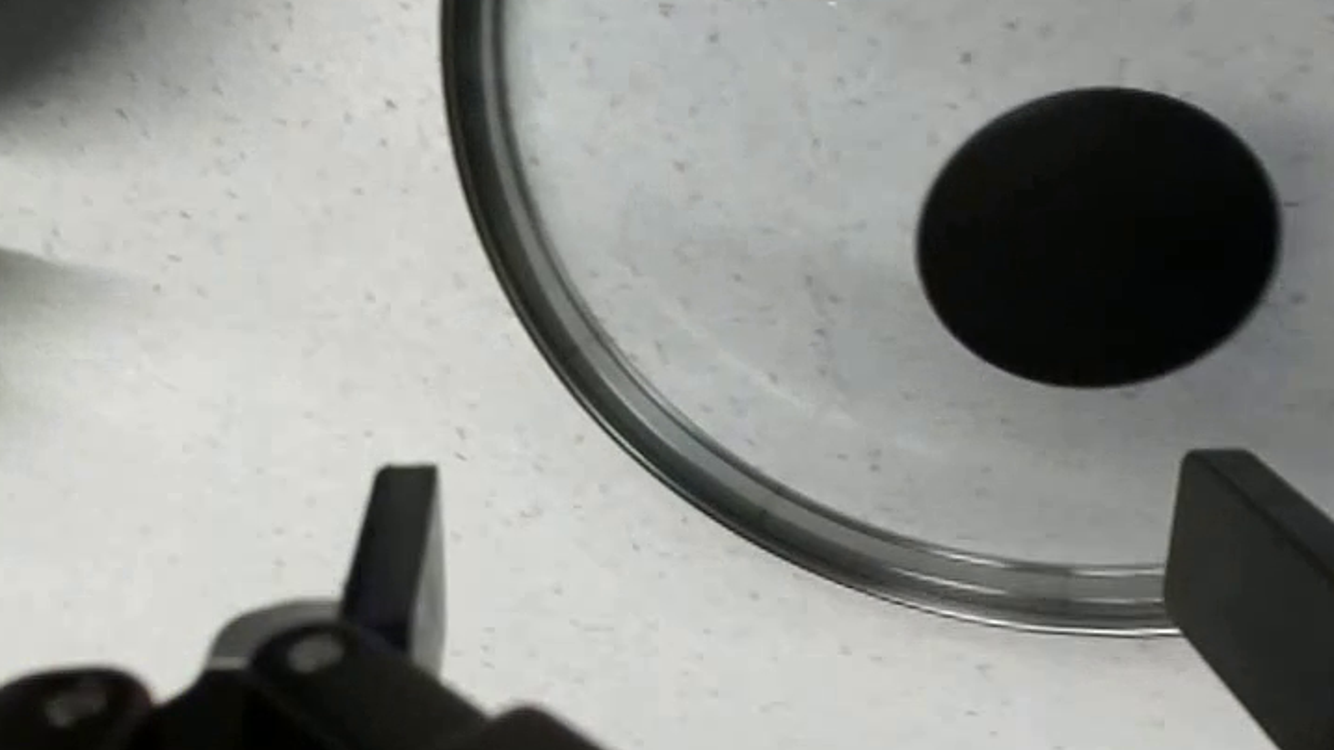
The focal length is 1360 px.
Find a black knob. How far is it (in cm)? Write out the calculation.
Location: (1098, 237)
Opposite edges: (1097, 88), (1097, 388)
Size in pixels = 388 − 88 = 300 px
Physical size ≈ 5.5 cm
Distance = focal length × physical size / size in pixels = 1360 × 5.5 / 300 = 24.9 cm
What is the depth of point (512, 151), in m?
0.336
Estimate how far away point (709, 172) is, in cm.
32.4
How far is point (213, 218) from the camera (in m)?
0.377
